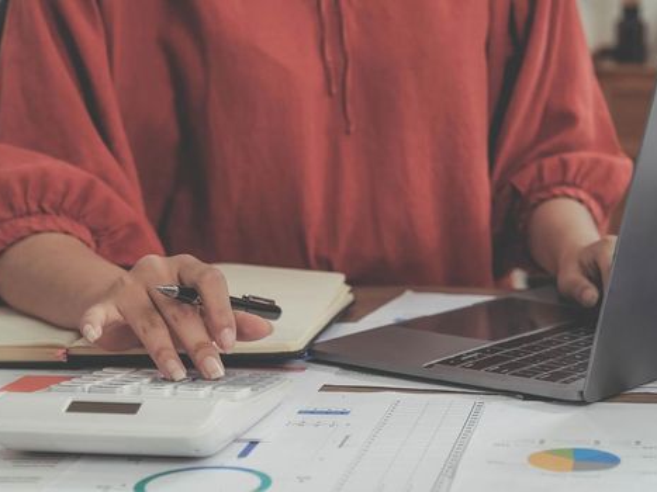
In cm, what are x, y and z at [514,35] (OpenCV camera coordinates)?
(20, -22, 139)

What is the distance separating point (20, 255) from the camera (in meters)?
1.08

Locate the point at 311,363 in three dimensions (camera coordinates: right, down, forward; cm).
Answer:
(-1, 8, 94)

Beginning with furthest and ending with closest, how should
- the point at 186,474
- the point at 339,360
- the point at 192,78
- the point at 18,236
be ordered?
the point at 192,78 → the point at 18,236 → the point at 339,360 → the point at 186,474

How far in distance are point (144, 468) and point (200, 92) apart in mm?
672

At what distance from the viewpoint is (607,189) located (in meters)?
1.33

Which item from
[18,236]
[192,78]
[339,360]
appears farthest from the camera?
[192,78]

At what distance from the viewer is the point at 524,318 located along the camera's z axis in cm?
106

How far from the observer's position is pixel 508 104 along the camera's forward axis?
4.62 ft

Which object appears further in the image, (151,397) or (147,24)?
(147,24)

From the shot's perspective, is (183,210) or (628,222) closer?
(628,222)

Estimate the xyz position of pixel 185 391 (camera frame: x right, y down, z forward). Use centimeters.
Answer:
(-8, 8, 75)

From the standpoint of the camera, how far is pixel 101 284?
998 mm

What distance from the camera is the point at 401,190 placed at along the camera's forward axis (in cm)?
134

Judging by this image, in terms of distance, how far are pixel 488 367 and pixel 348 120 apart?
19.5 inches

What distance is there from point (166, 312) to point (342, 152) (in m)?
0.50

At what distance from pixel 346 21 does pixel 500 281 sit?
37 centimetres

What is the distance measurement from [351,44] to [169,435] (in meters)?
0.70

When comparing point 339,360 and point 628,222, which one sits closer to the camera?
point 628,222

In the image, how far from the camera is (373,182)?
134 centimetres

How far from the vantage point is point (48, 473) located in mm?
678

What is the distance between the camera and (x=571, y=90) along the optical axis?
54.4 inches

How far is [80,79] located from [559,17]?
51 centimetres
